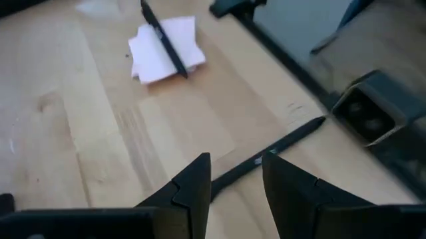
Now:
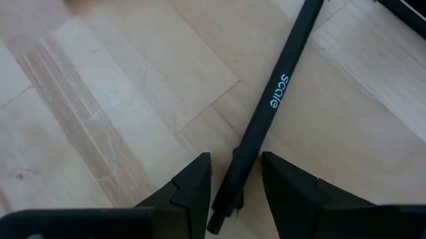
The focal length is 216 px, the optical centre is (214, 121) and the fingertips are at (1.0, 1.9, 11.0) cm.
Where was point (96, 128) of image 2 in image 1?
[149, 160]
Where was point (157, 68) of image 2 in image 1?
[190, 133]
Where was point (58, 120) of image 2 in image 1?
[129, 152]
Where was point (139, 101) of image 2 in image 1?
[177, 149]
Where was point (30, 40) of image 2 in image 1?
[124, 106]
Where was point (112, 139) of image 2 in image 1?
[157, 168]
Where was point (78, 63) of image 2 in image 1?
[148, 122]
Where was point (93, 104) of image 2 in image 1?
[151, 147]
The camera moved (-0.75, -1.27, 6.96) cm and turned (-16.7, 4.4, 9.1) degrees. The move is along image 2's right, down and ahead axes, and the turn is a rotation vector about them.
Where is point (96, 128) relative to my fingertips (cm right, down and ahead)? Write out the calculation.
Same point in image 1: (149, 160)
Lens distortion: small
With the camera's turn undone = (149, 160) rotated by (16.7, -4.4, -9.1) degrees = (134, 108)
Shift in x = 134 - 96 = 38 px
Pixels from centre = 134 - 214 = -80 px
Depth = (focal length * move right - pixels from centre * move ahead) / shift = (216 * (-0.75) - (-80) * 6.96) / 38 = (-162 - (-556.8)) / 38 = 394.8 / 38 = 10.4 cm
Right of the camera = (x - centre x) * depth / focal length = (96 - 214) * 10.4 / 216 = -5.7 cm
Down from the camera = (y - centre y) * depth / focal length = (128 - 121) * 10.4 / 216 = 0.3 cm
Offset = (right, down, depth) - fingertips = (-5.7, 0.3, 10.4) - (1.0, 1.9, 11.0) = (-6.7, -1.6, -0.6) cm
Between the fingers? no
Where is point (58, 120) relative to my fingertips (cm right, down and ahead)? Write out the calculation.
Same point in image 1: (129, 152)
Lens distortion: small
With the camera's turn undone = (129, 152) rotated by (16.7, -4.4, -9.1) degrees = (111, 104)
Shift in x = 111 - 58 = 53 px
Pixels from centre = 111 - 214 = -103 px
Depth = (focal length * move right - pixels from centre * move ahead) / shift = (216 * (-0.75) - (-103) * 6.96) / 53 = (-162 - (-716.88)) / 53 = 554.88 / 53 = 10.5 cm
Right of the camera = (x - centre x) * depth / focal length = (58 - 214) * 10.5 / 216 = -7.6 cm
Down from the camera = (y - centre y) * depth / focal length = (120 - 121) * 10.5 / 216 = 0.0 cm
Offset = (right, down, depth) - fingertips = (-7.6, 0.0, 10.5) - (1.0, 1.9, 11.0) = (-8.6, -1.9, -0.5) cm
Between the fingers? no
